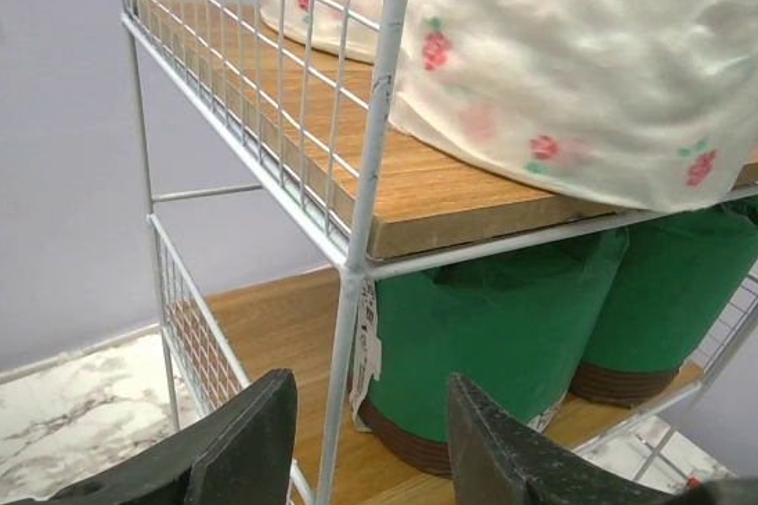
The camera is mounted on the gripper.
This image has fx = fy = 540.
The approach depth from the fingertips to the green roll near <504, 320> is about 4.8 cm.
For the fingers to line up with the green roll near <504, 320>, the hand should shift 5.0 cm right.
